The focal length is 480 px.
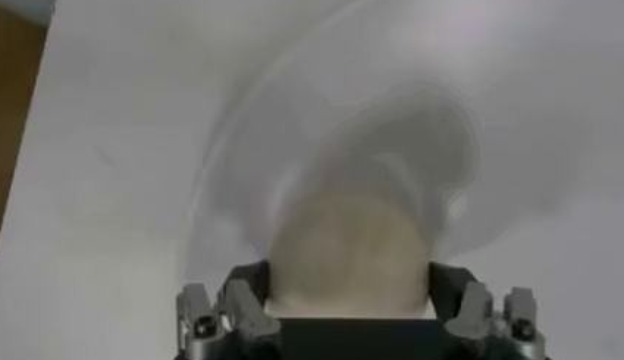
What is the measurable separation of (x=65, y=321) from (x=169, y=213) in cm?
8.1

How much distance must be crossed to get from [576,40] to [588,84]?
0.074 feet

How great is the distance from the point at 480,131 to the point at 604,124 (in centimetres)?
6.1

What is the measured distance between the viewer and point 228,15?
24.6cm

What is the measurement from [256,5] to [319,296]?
0.490 ft

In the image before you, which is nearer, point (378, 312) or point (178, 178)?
point (378, 312)

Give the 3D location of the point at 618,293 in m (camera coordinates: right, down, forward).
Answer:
(0.155, 0.057, 0.239)

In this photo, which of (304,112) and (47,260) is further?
(47,260)

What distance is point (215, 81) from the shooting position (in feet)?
0.816

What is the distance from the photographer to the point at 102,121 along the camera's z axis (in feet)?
0.833

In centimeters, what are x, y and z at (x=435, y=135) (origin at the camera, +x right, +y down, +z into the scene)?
(6.2, -2.2, 23.7)

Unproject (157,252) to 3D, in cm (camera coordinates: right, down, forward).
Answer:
(-8.1, 3.8, 25.6)

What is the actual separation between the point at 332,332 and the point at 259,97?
11.4cm

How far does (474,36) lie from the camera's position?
0.741 ft

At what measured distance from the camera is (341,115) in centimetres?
23.4

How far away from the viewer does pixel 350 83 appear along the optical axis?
230 mm

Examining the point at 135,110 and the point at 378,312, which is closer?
the point at 378,312

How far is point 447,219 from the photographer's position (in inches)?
9.50

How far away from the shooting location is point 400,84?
0.232 meters

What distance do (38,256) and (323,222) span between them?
155 mm

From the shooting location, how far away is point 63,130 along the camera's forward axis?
0.256 meters
